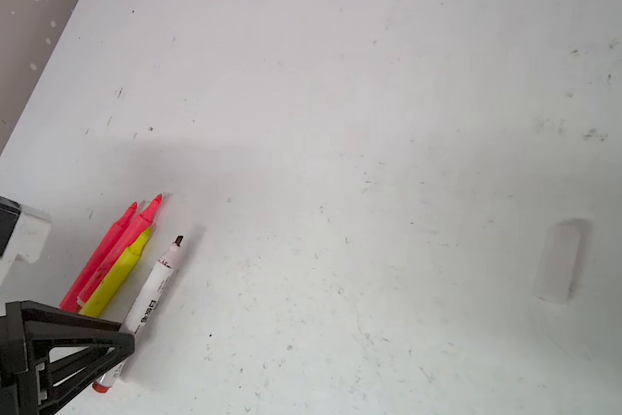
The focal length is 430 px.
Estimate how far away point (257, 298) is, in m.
0.320
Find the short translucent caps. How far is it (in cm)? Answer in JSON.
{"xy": [561, 260], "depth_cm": 23.0}
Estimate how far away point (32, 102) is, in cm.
65.0
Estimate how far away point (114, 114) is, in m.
0.517
